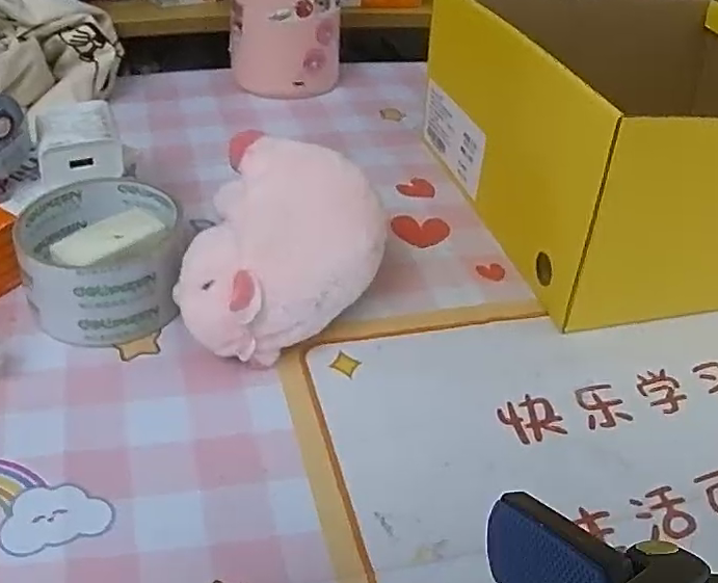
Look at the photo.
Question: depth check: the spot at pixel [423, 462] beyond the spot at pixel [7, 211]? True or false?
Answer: False

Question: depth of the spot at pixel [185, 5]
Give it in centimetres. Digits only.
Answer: 64.5

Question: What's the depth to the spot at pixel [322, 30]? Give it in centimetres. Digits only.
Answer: 56.8

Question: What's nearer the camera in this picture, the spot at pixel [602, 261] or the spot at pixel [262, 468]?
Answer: spot at pixel [262, 468]

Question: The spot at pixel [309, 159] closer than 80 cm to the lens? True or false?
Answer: True

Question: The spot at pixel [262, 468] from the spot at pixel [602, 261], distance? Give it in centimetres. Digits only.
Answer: 19.1

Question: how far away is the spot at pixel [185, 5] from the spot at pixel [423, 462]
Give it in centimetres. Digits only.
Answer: 49.6

